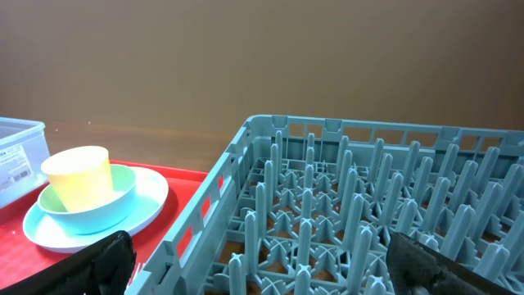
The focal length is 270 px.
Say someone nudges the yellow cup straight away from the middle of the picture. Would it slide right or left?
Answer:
left
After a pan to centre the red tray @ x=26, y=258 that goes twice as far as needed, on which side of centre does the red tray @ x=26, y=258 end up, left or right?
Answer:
right
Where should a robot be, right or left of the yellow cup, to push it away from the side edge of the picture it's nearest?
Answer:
left
